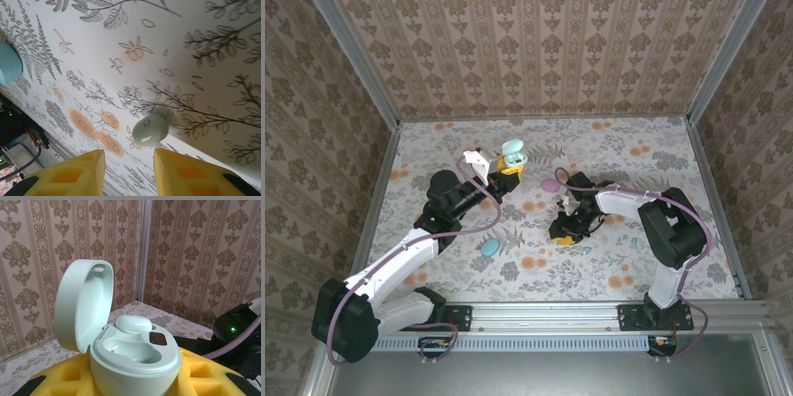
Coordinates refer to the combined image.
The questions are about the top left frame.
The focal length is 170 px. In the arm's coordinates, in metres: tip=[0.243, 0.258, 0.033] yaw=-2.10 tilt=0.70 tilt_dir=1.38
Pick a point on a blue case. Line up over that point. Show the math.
Blue case: pixel (4, 62)
Spot straight below the gripper: (137, 146)
Gap right in the image ≈ -0.172 m
Gap up in the image ≈ 0.005 m
Image right, in the arm's axes = (cos(yaw), sin(yaw)) = (cos(-2.10), sin(-2.10)) = (-0.505, -0.863)
Image up, in the arm's axes = (-sin(yaw), cos(yaw)) = (0.863, -0.505)
Move = gap right · image right + gap up · image up = -0.172 · (-0.505, -0.863) + 0.005 · (0.863, -0.505) = (0.091, 0.146) m
New position = tip + move = (0.243, 0.258) + (0.091, 0.146) = (0.334, 0.404) m
Distance to move = √(0.091² + 0.146²) = 0.172 m
Lined up before the move (within 0.02 m)? 0.172 ≥ 0.02, so no
